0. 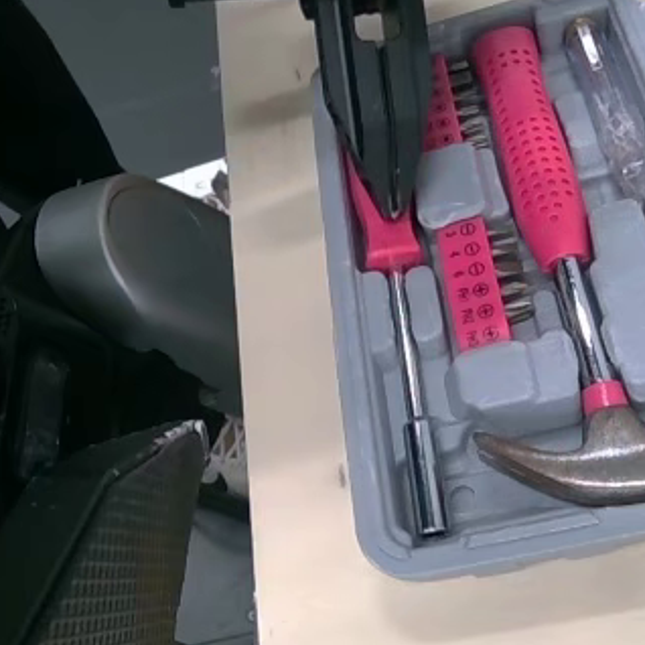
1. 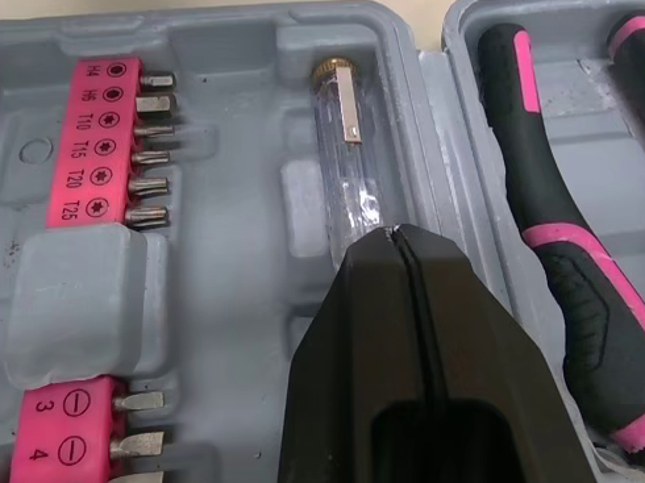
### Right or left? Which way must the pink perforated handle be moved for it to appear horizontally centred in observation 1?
right

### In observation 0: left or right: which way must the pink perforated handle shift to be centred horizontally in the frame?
left

